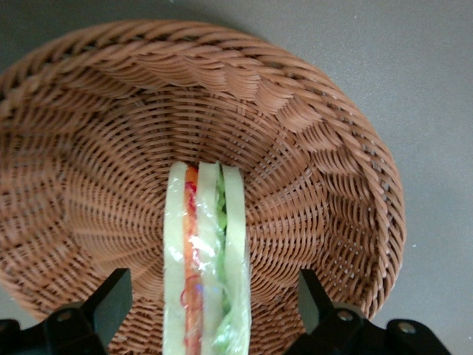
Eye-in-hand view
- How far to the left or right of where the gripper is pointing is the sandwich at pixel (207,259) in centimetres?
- Left by 0.6 centimetres.
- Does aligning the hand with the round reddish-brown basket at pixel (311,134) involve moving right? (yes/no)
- Yes.
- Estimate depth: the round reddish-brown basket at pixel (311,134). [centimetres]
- 17.6 centimetres.
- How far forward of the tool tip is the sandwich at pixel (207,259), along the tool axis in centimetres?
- 0.5 centimetres.
